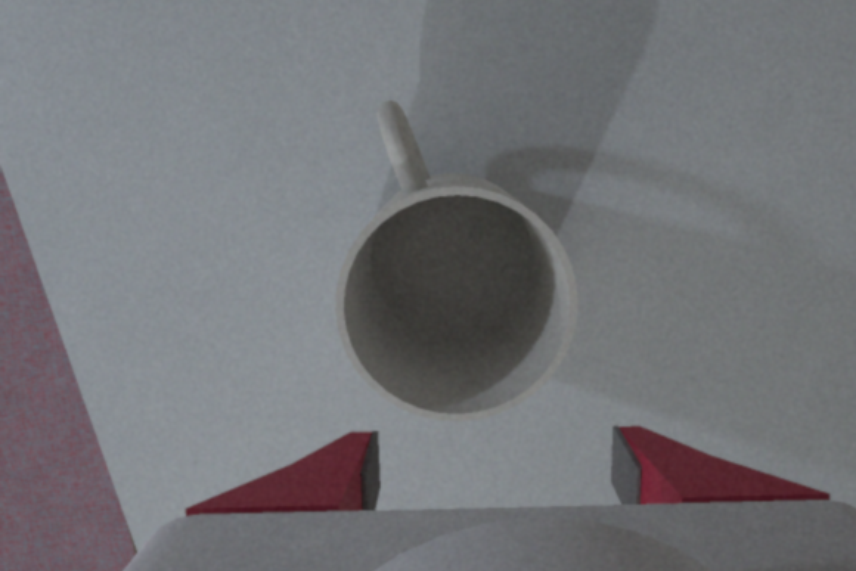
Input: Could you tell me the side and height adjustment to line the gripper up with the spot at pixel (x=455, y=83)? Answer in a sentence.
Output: Shift 1.1 centimeters to the left and 11.6 centimeters up.
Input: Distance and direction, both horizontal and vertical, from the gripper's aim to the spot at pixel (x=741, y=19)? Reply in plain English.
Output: 13.0 centimeters to the right and 14.7 centimeters up, then it's aligned.
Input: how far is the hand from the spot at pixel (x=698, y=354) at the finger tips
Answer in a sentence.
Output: It measures 20.8 centimeters.
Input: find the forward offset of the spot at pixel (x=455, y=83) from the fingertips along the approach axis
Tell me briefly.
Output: Approximately 16.2 centimeters.
